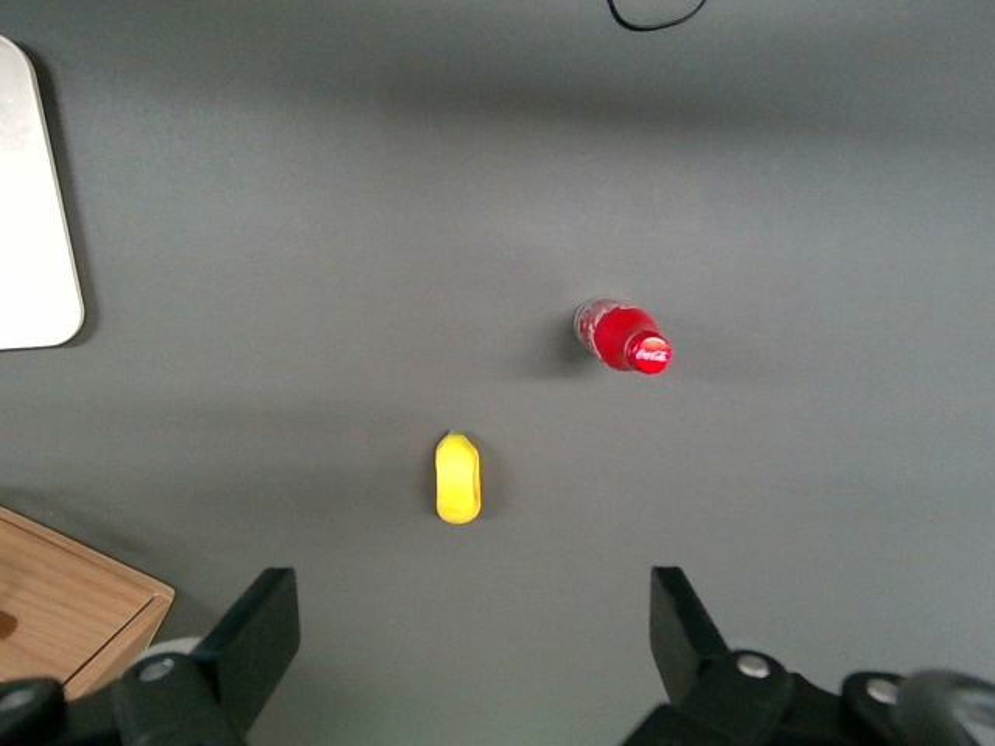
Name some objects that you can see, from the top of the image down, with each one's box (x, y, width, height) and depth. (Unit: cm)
1. red coca-cola bottle: [575, 298, 97, 77]; 46.6 cm
2. yellow plastic object: [435, 432, 47, 92]; 58.1 cm

